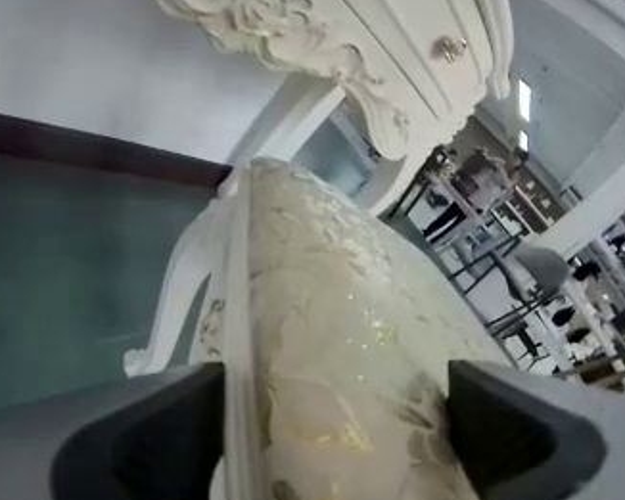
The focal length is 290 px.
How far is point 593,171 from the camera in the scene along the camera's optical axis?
136.05 inches

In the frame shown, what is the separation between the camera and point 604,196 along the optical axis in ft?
5.007

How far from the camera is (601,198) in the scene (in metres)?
1.547

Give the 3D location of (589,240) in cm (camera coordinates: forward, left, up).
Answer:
(163.5, -207.9, 3.3)

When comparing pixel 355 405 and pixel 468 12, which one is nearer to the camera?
pixel 355 405

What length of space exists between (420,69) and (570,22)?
3.097 meters

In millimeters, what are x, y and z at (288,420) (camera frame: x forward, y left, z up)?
(69, 7, -43)

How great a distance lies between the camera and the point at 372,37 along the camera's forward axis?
8.89 inches

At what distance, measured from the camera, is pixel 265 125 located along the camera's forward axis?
0.780 meters

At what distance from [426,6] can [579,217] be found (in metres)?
2.397

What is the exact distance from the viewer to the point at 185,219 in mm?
757

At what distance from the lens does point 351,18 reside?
201 mm

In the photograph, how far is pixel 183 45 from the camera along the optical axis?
0.511 meters

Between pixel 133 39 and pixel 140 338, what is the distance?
572 millimetres

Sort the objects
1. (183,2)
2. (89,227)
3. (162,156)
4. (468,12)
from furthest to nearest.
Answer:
(162,156), (89,227), (468,12), (183,2)

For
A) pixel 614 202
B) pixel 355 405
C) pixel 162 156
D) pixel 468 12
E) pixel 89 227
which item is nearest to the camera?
pixel 355 405

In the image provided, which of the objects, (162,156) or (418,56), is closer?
(418,56)

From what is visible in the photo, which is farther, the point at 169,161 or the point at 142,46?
the point at 169,161

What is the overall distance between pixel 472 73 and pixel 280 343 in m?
0.423

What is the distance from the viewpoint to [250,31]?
0.573 ft

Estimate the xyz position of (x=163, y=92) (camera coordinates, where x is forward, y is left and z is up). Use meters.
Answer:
(0.579, 0.347, 0.350)

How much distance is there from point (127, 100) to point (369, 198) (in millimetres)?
573

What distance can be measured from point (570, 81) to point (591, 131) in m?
0.908
